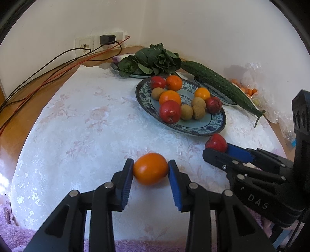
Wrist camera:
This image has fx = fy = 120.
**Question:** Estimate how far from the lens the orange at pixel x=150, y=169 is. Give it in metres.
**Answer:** ~0.099 meters.

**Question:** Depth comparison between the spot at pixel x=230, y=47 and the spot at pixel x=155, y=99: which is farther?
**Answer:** The spot at pixel x=230, y=47.

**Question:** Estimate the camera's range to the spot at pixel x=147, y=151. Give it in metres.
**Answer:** ~0.142 meters.

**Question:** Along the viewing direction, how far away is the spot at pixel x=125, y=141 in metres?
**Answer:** ~0.144 meters.

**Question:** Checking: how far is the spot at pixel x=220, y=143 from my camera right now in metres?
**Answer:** ~0.138 meters.

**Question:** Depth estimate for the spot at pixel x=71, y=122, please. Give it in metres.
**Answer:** ~0.146 meters.

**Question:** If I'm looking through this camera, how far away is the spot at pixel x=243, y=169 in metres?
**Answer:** ~0.082 meters.

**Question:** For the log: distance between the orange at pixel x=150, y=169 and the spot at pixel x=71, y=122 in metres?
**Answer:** ~0.137 meters.

